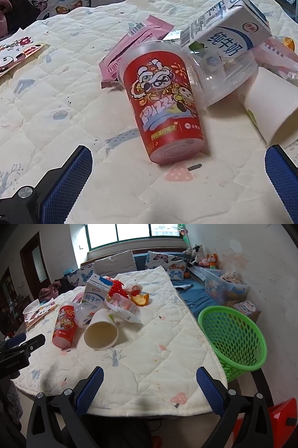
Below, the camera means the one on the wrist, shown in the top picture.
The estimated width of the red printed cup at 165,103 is 63 mm.
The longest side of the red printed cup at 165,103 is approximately 133 mm.
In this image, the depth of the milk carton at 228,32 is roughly 243 mm.
